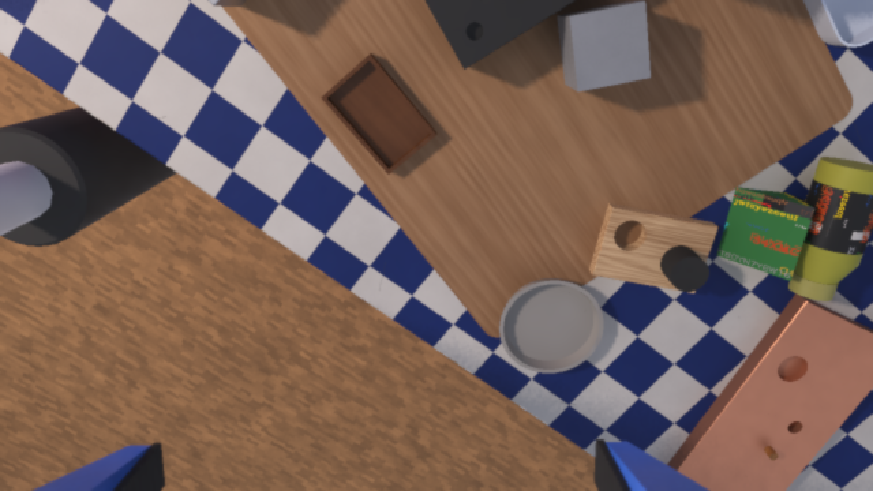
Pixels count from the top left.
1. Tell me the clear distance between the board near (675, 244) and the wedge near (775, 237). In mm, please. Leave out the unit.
10
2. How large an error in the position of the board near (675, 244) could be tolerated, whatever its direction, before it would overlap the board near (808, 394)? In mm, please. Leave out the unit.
79
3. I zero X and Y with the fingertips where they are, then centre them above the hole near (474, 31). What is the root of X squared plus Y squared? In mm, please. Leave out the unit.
73
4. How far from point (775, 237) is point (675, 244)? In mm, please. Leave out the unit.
68
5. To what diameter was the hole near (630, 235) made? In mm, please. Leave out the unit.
24
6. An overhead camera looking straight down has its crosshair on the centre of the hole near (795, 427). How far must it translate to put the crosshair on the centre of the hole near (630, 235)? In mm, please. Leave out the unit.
228
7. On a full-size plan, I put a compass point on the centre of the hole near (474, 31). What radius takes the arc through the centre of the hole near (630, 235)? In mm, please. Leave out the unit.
189
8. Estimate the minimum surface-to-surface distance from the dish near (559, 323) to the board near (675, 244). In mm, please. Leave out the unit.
12
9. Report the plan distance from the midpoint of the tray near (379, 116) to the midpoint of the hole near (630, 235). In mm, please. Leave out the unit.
205
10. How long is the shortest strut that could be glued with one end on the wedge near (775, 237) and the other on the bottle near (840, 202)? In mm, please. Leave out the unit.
6
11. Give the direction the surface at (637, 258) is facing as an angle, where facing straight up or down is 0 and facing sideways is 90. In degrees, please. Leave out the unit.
0
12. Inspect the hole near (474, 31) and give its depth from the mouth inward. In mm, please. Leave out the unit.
6
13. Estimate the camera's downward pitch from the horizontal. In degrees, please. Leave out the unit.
70
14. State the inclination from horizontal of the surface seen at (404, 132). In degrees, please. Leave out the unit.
0
